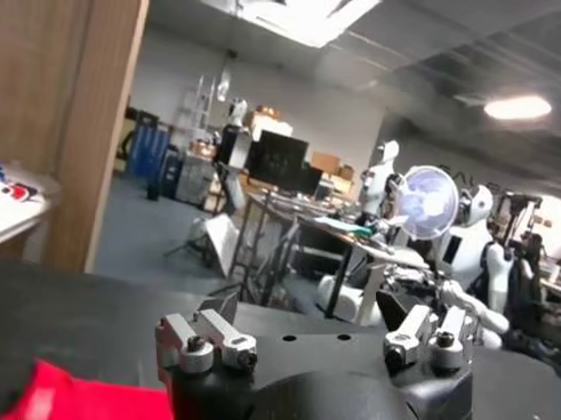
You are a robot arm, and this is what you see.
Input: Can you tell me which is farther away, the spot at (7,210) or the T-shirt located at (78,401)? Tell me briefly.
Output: The spot at (7,210), it's more distant.
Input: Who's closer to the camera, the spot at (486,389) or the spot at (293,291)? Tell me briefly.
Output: Looks like the spot at (486,389).
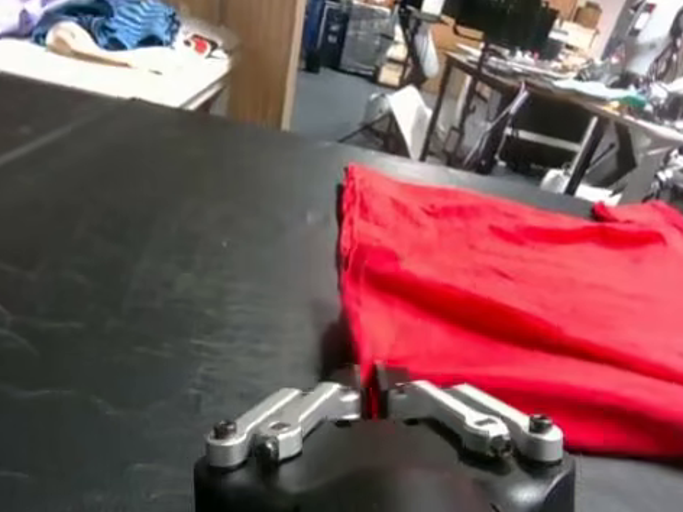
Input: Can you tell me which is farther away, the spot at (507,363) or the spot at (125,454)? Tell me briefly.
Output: The spot at (507,363), it's more distant.
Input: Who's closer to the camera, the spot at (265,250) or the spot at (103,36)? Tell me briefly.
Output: Looks like the spot at (265,250).
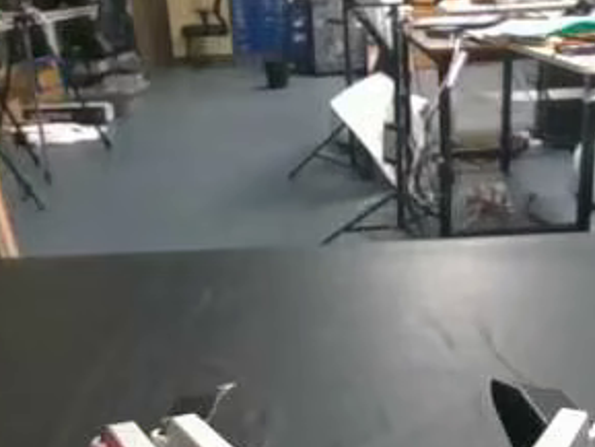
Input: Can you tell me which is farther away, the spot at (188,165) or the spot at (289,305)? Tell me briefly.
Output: The spot at (188,165), it's more distant.
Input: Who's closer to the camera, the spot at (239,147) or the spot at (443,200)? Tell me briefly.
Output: Looks like the spot at (443,200).
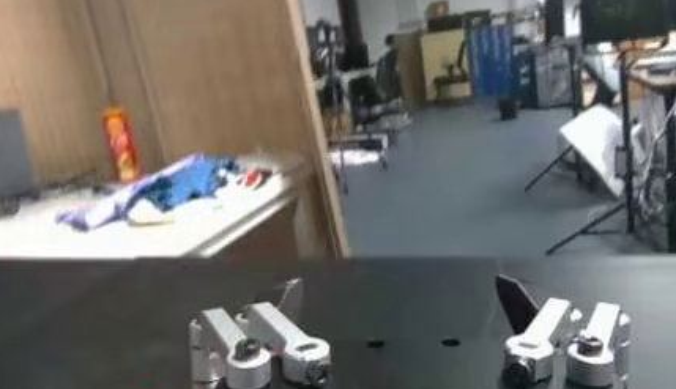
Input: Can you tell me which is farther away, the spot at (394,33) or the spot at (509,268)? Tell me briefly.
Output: The spot at (394,33), it's more distant.
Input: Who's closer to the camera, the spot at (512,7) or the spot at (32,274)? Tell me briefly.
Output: Looks like the spot at (32,274).
